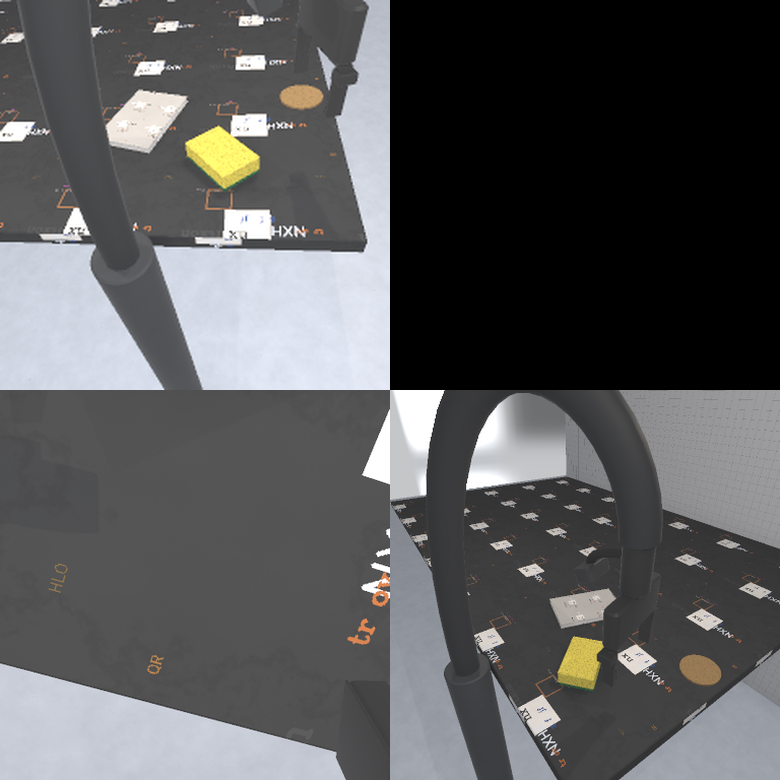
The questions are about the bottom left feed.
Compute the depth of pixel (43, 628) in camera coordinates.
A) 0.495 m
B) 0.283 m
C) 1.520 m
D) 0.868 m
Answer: B
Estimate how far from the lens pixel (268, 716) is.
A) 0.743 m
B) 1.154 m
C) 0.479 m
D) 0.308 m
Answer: D
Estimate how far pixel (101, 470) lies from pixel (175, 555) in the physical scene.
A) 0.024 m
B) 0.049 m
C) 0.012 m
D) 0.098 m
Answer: B
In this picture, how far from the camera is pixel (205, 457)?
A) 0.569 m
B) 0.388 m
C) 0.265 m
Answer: C
